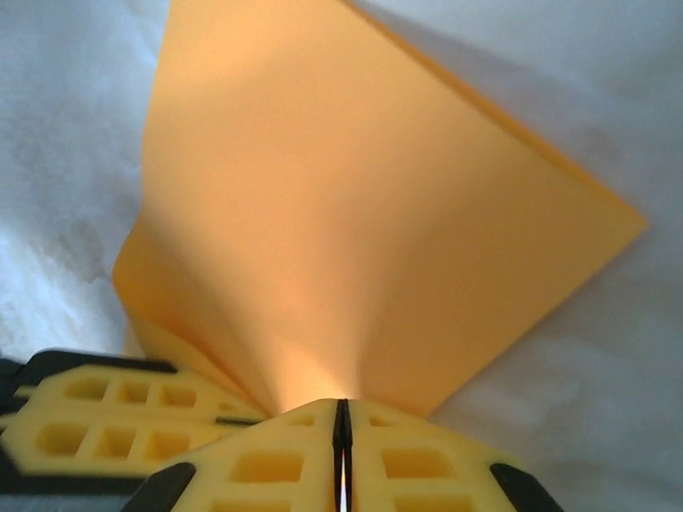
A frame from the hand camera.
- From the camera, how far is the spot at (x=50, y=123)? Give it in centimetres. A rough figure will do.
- 14 centimetres
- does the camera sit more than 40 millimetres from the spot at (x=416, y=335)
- yes
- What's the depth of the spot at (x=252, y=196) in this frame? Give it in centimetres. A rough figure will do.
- 10 centimetres
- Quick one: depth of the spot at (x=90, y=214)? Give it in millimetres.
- 150 millimetres
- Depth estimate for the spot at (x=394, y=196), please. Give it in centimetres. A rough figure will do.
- 8 centimetres
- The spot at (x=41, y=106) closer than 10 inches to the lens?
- yes
